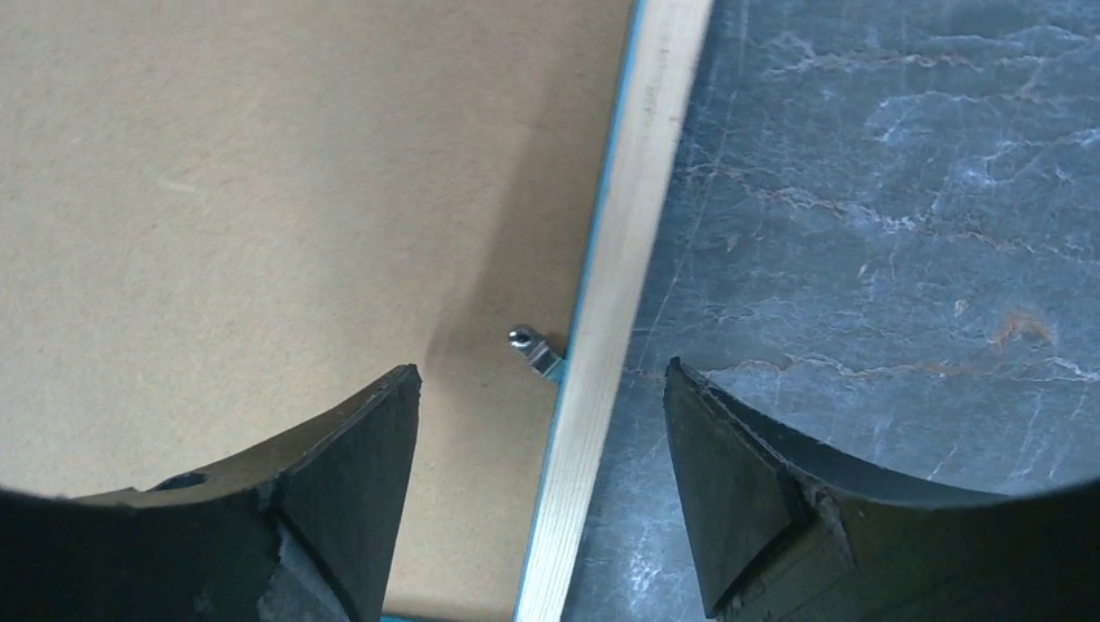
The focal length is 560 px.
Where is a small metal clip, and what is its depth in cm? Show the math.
Pixel: (524, 337)
Edges: (514, 327), (562, 379)
Apparent size = sqrt((562 - 514)^2 + (379 - 327)^2) = 71 px
Actual size: about 2.2 cm
Depth = focal length * actual size / apparent size = 560 * 2.2 / 71 = 17.4 cm
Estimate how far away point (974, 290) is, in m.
0.162
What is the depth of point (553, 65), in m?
0.138
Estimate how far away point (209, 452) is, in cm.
17.4
